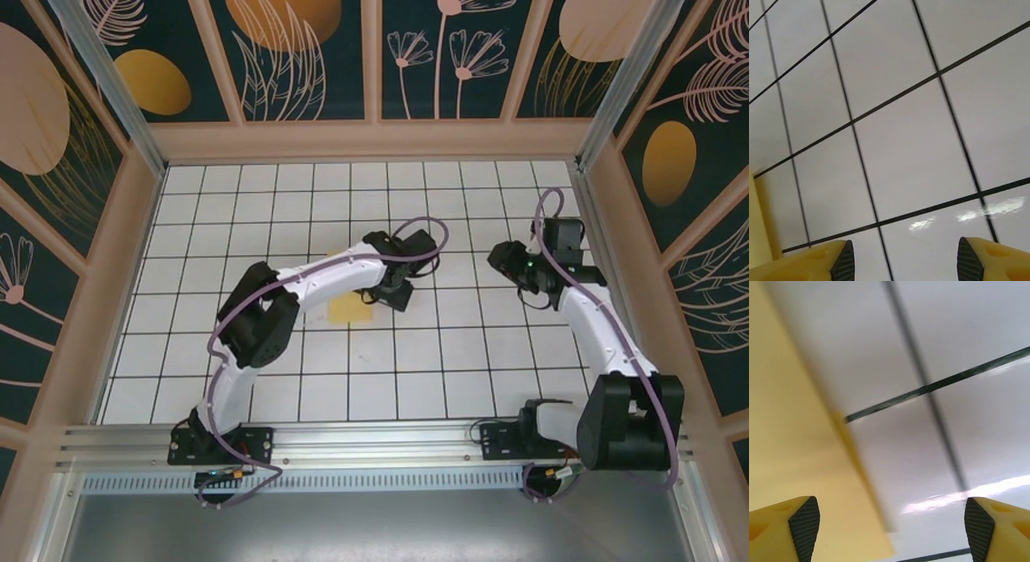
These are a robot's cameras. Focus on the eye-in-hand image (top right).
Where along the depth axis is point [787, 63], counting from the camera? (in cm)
36.0cm.
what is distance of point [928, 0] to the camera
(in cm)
24.9cm.
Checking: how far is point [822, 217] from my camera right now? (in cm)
30.9cm.
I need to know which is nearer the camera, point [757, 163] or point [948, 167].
Point [948, 167].
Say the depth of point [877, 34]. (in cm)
27.9cm.
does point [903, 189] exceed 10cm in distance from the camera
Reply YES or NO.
YES.
